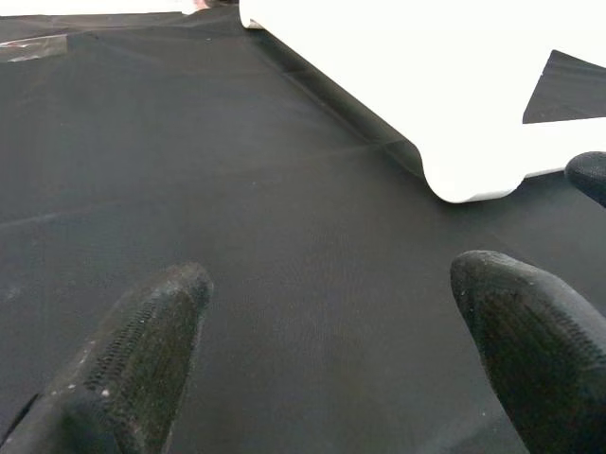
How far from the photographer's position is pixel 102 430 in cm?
5.9

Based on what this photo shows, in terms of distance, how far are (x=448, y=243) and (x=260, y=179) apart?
0.495 ft

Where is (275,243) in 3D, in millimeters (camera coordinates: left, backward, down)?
(21, -255, 11)

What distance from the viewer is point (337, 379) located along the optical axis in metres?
0.19

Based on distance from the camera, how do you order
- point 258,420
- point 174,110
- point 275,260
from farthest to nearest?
1. point 174,110
2. point 275,260
3. point 258,420

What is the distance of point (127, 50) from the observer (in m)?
0.53

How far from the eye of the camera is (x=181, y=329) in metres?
0.08

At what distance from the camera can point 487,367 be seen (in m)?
0.09

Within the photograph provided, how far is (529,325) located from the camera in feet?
0.24

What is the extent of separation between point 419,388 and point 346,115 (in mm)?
297

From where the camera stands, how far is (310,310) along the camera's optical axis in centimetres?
21.8

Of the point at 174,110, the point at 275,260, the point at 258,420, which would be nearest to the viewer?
the point at 258,420

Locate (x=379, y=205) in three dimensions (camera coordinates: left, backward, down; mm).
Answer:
(-55, -293, -15)

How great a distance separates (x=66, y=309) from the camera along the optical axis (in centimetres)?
20.7

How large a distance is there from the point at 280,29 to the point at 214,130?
23.2 cm

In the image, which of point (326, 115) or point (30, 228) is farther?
point (326, 115)

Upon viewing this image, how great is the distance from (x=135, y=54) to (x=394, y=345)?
0.52 m

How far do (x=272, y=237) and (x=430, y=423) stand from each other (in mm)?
142

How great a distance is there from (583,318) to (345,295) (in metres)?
0.17

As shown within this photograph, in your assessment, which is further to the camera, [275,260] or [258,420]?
[275,260]

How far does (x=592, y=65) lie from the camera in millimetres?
652

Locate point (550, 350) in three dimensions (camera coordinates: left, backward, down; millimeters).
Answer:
(-43, -67, 22)
